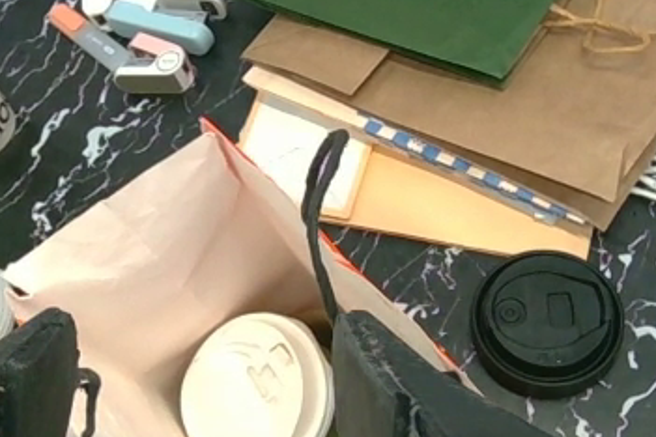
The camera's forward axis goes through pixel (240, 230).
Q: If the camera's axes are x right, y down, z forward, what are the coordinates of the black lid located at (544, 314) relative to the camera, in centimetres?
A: (18.1, 5.0, 48.3)
